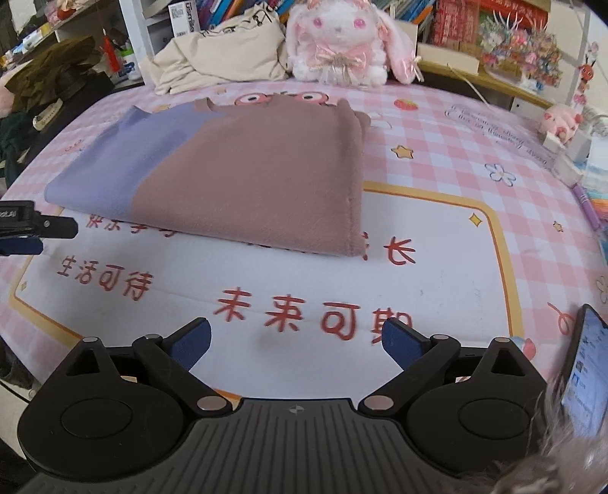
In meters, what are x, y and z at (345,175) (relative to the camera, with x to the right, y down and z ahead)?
(0.040, -0.060, 0.212)

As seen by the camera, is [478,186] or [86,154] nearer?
[478,186]

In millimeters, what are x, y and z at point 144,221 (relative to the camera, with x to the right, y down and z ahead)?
(-136, -29, 232)

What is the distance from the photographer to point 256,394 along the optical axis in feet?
0.508

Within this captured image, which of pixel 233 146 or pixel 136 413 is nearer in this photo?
pixel 136 413

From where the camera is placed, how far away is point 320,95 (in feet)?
1.240

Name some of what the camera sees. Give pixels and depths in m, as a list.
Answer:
- white plush rabbit [342,41]: 0.334 m
- counter [436,288]: 0.186 m

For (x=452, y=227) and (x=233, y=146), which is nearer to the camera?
(x=452, y=227)

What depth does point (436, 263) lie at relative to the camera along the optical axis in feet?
0.651

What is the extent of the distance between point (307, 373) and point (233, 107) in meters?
0.354

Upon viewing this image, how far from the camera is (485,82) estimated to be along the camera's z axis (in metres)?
0.366

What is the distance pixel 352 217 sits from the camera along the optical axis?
183 mm

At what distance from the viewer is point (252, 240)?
0.213 meters

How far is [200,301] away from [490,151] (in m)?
0.373

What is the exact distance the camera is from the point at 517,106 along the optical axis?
0.543 metres

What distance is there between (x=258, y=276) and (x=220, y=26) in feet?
1.820

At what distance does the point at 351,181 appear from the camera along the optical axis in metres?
0.200

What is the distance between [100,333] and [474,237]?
1.052 feet
